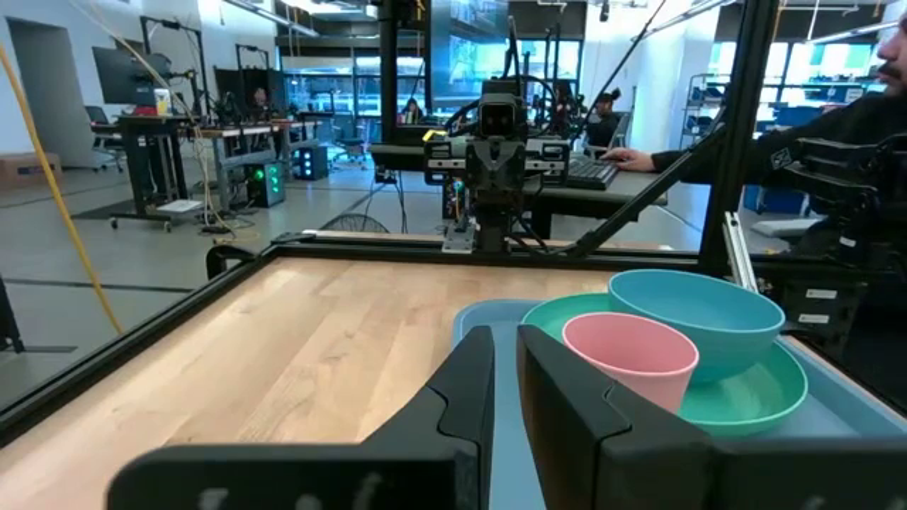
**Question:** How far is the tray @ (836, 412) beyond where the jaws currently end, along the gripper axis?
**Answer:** 22.4 cm

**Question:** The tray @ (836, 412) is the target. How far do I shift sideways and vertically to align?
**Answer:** right by 31.3 cm, down by 20.0 cm

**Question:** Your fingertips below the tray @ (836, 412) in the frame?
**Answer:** no

